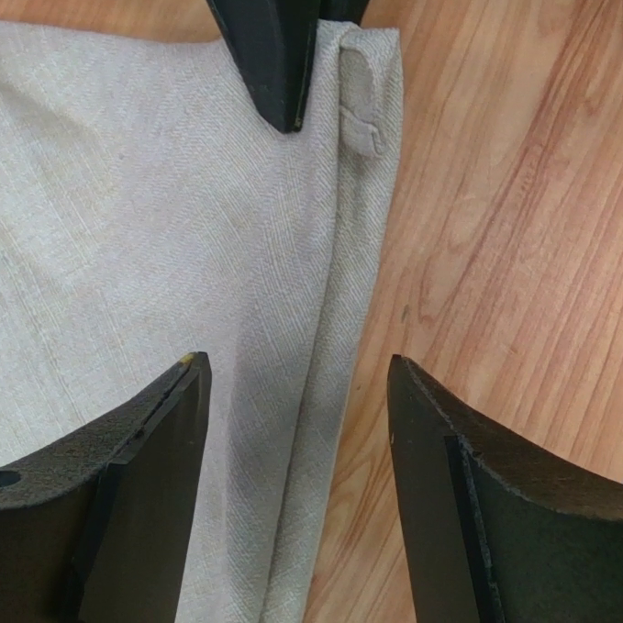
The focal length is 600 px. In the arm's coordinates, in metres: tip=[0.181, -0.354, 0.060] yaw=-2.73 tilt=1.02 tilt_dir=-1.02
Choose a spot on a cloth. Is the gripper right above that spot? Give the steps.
Cloth: pixel (17, 211)
Going straight down, the gripper lands at: (320, 375)
Error right in the picture ≈ -0.121 m
Error up in the picture ≈ 0.060 m
Picture right, in the arm's axes = (cos(yaw), sin(yaw)) = (cos(-2.73), sin(-2.73)) = (-0.916, -0.400)
Picture up, in the arm's axes = (-sin(yaw), cos(yaw)) = (0.400, -0.916)
Move = error right × picture right + error up × picture up = -0.121 × (-0.916, -0.400) + 0.060 × (0.400, -0.916) = (0.135, -0.007) m
Goal = tip + move = (0.181, -0.354) + (0.135, -0.007) = (0.316, -0.361) m
Distance to move = √(0.135² + (-0.007)²) = 0.135 m
Lined up (within 0.02 m)? 0.135 ≥ 0.02, so no
